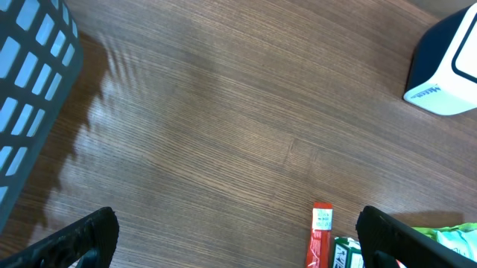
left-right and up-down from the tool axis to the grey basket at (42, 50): left by 15.8 cm and up by 4.8 cm
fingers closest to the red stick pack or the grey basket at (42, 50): the grey basket
